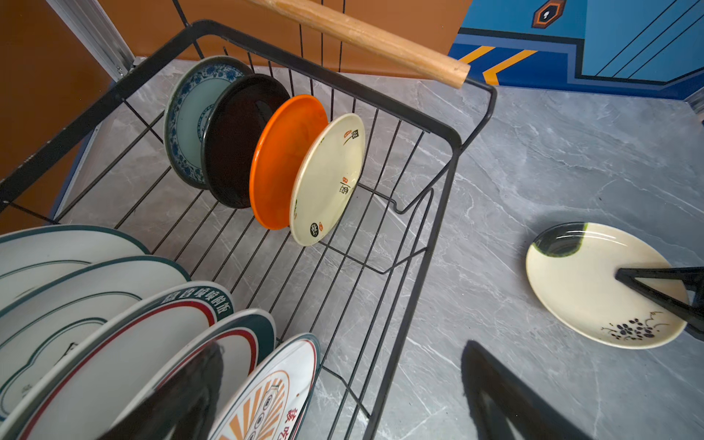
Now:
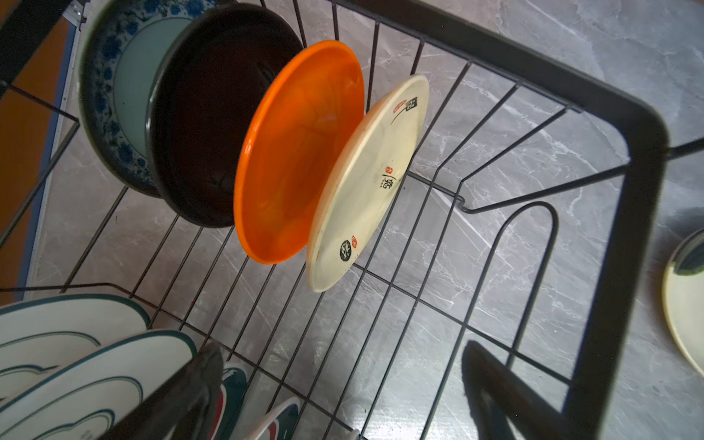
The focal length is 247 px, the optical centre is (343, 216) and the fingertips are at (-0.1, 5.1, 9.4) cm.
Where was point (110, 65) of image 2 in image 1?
[182, 97]
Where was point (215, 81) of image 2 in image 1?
[241, 111]
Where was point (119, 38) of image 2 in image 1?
[190, 84]
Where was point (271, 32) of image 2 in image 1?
[274, 91]
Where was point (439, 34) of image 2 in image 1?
[362, 95]
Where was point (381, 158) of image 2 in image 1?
[339, 171]
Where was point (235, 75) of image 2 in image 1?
[252, 109]
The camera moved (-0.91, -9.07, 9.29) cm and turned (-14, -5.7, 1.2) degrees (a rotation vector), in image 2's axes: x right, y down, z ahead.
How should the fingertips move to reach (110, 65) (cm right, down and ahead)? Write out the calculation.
In image 1: (182, 97)
Lens distortion: small
Corrected for the turn = (182, 97) rotated by (14, 5.7, -1.2) degrees = (190, 26)
Disparity in x = 190 - 110 = 80 px
Pixels from centre = 190 - 343 = -153 px
Depth = (focal length × move right - pixels from centre × move ahead) / disparity = (247 × (-0.91) - (-153) × 9.29) / 80 = (-224.77 - (-1421.37)) / 80 = 1196.6 / 80 = 15.0 cm
Right of the camera ≈ -14.2 cm
Down from the camera ≈ -8.6 cm
Offset = (right, down, depth) - fingertips = (-14.2, -8.6, 15.0) - (-0.1, 5.1, 9.4) = (-14.1, -13.7, 5.6) cm
Between the fingers? no
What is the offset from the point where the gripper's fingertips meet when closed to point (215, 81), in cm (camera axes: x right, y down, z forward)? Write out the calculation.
In image 1: (241, 111)
Lens distortion: small, but non-square pixels can throw off triangulation
Depth ≈ 15.8 cm
Right of the camera ≈ -8.2 cm
Down from the camera ≈ -8.1 cm
Offset = (right, down, depth) - fingertips = (-8.2, -8.1, 15.8) - (-0.1, 5.1, 9.4) = (-8.1, -13.2, 6.4) cm
Between the fingers? no
